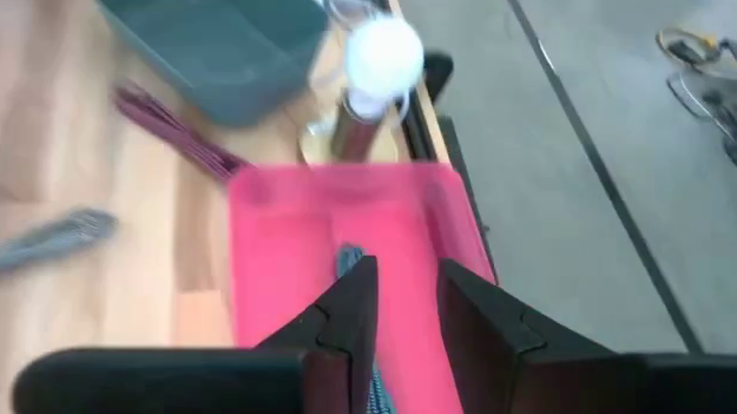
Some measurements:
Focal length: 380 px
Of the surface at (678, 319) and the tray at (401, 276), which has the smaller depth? tray at (401, 276)
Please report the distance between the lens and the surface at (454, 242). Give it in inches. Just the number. 13.0
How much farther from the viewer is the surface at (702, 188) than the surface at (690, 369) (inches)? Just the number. 76.2
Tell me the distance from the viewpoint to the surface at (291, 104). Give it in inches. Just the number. 15.7
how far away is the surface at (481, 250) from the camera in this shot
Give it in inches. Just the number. 12.0
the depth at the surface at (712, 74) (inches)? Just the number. 99.7
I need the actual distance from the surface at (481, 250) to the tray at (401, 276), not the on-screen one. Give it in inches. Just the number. 3.0
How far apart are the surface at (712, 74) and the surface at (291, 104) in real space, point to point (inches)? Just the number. 129.6
